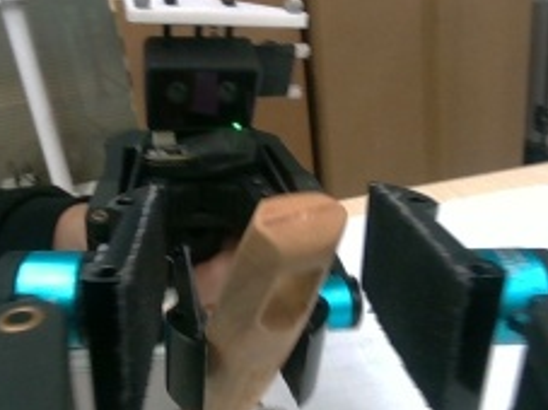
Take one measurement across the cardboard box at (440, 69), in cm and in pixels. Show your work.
Physical span ≈ 73.6 cm
Endpoints: (315, 88), (527, 57)
Span in the image = √((527 - 315)² + (88 - 57)²) = 214 px
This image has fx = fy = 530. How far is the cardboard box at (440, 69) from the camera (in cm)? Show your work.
Distance from the camera = focal length · physical span / span in the image = 530 · 73.6 / 214 = 182.3 cm
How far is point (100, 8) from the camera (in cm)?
234.1
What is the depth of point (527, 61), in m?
1.79
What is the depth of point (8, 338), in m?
0.06
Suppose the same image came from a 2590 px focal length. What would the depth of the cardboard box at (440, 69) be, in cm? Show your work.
Distance from the camera = focal length · physical span / span in the image = 2590 · 73.6 / 214 = 890.8 cm
